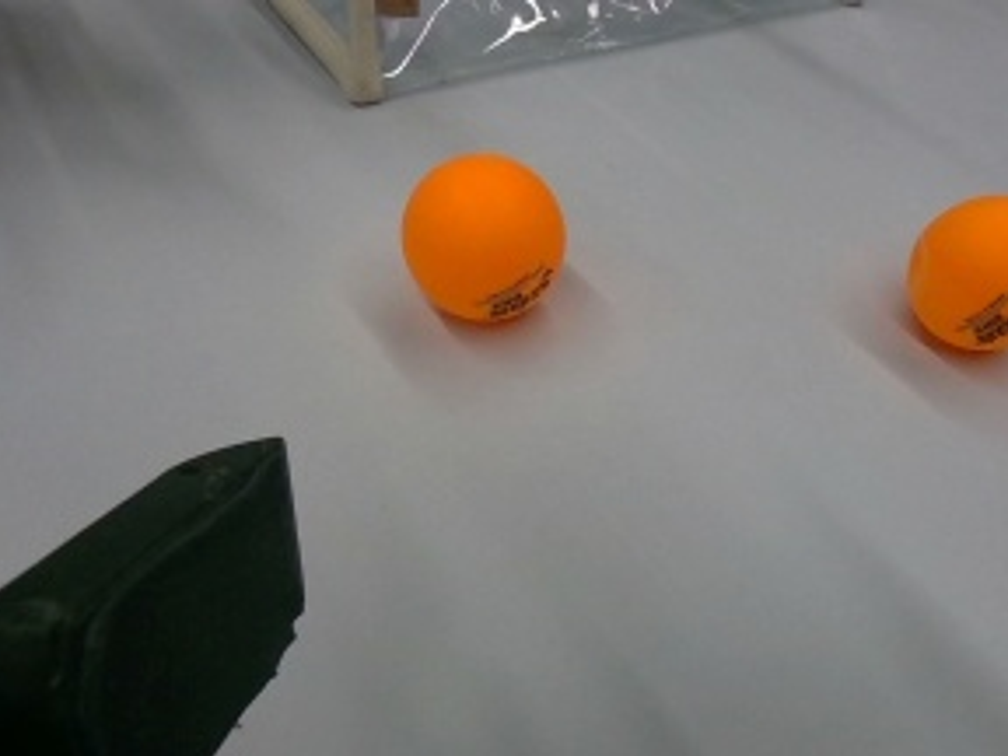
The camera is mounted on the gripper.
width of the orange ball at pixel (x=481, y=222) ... 0.038 m
